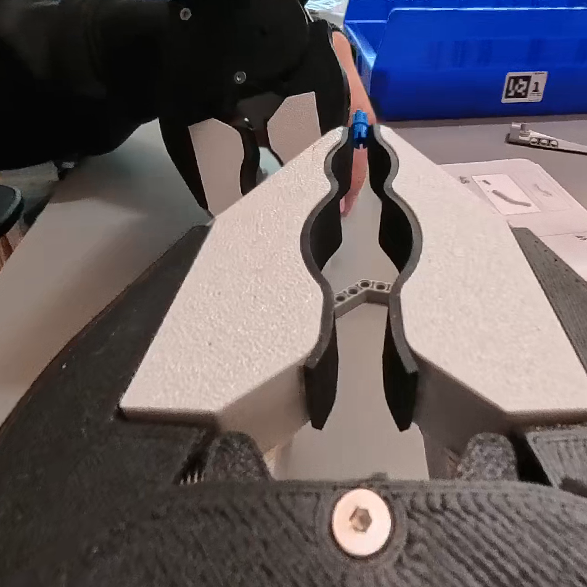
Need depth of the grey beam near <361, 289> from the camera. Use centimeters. Its depth is about 25.7 centimeters.
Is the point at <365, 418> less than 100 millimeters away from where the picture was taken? no
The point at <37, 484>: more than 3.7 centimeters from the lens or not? yes
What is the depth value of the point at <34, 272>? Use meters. Estimated at 0.291 meters.
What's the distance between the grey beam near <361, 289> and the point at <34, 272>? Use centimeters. Somewhere around 17.5 centimeters.
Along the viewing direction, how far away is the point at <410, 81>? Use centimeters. That's 39.6 centimeters.
